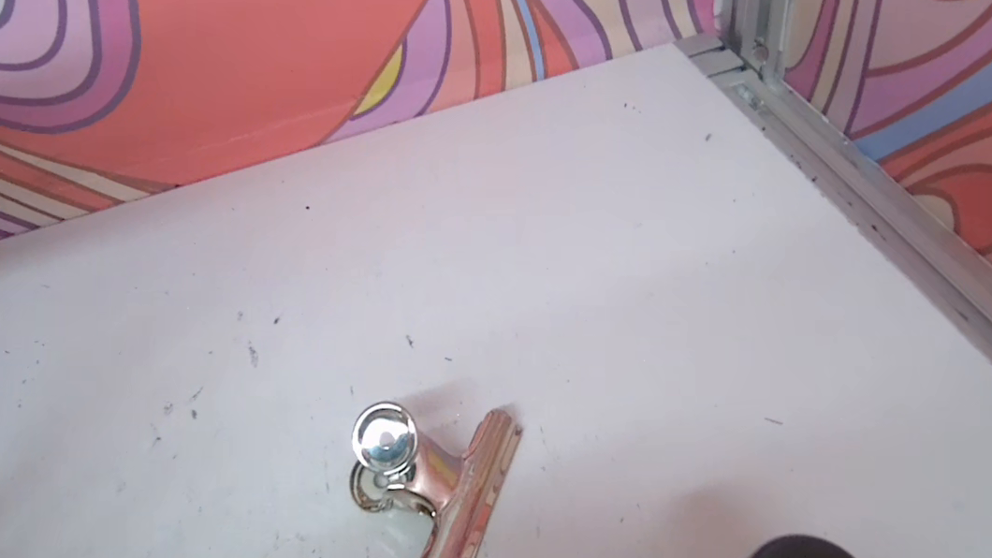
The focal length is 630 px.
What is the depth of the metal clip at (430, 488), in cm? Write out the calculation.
Physical span ≈ 4.9 cm
Opposite edges: (356, 462), (491, 510)
Span in the image = √((491 − 356)² + (510 − 462)²) = 143 px
Distance = focal length × physical span ÷ span in the image = 630 × 4.9 ÷ 143 = 21.6 cm
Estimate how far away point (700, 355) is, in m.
0.256
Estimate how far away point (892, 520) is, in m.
0.202
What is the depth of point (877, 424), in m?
0.226
